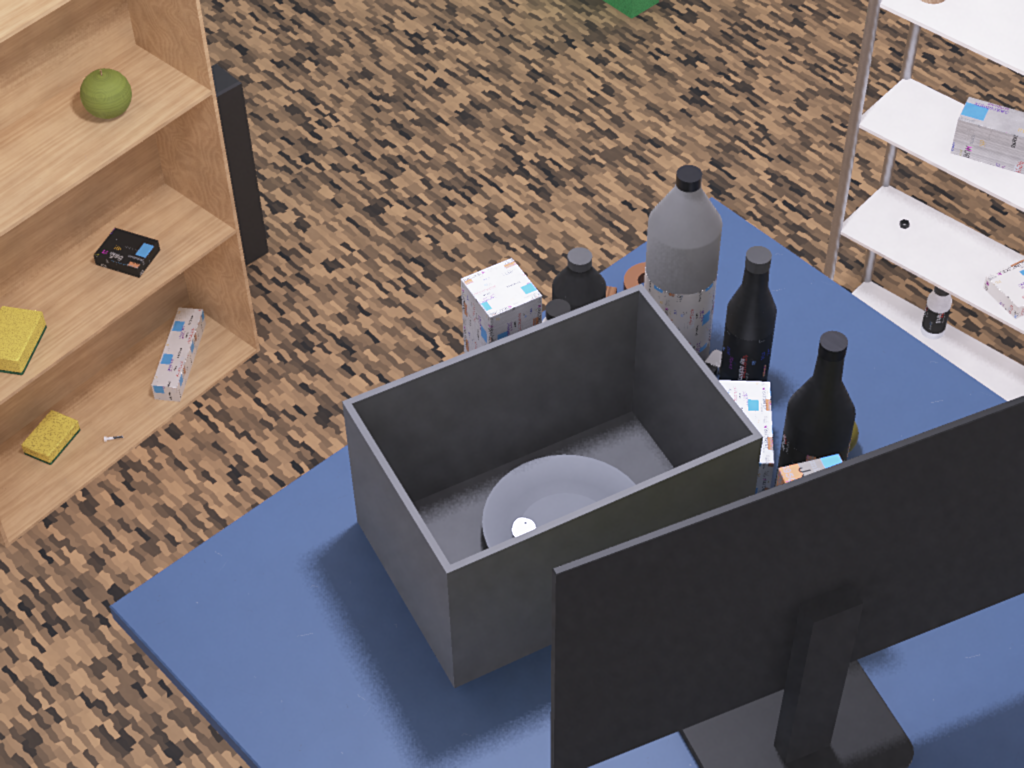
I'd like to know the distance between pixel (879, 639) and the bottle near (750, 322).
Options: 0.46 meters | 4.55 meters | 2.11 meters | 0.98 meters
0.46 meters

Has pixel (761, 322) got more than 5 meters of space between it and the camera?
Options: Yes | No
No

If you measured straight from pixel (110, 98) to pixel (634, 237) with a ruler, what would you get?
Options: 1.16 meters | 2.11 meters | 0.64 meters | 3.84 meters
1.16 meters

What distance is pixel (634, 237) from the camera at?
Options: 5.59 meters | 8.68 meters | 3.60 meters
3.60 meters

